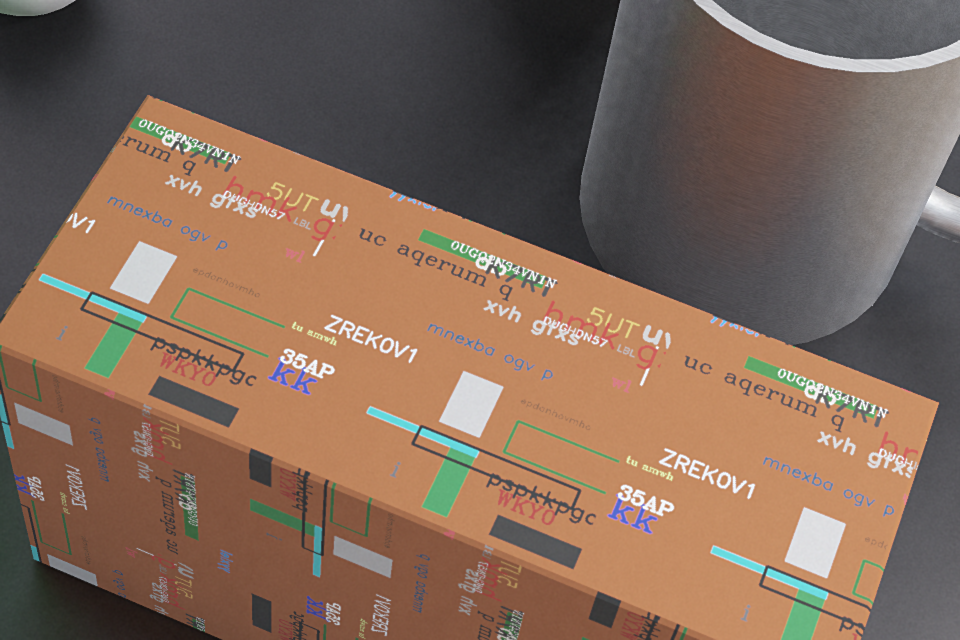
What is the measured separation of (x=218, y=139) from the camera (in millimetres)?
371

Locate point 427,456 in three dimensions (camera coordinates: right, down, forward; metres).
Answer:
(-0.009, 0.023, 0.340)

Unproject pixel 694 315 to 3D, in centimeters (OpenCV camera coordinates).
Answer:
(3.9, -0.1, 36.0)

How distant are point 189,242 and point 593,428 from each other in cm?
8.0

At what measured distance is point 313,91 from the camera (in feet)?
1.609

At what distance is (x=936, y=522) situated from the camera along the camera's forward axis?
17.40 inches

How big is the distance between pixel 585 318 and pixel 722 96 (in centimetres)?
6.5

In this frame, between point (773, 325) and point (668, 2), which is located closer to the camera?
point (668, 2)

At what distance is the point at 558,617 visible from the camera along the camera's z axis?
341 mm

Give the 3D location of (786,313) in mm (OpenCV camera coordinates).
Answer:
(69, -1, 450)

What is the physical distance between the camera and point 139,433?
34.9 centimetres

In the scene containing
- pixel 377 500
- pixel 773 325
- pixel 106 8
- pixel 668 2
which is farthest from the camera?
pixel 106 8

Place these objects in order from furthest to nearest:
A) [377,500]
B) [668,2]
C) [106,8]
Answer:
1. [106,8]
2. [668,2]
3. [377,500]

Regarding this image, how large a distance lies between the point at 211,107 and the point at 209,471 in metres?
0.157

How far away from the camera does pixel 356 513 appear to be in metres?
0.340

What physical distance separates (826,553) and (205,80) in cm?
22.0

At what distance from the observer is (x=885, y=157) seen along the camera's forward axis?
15.88 inches

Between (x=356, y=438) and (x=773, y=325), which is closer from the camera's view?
(x=356, y=438)

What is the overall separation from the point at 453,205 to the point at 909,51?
112mm

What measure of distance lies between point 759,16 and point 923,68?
0.339ft

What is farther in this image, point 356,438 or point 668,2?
point 668,2

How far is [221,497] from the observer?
0.356 metres

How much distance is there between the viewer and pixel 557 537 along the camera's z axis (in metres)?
0.334
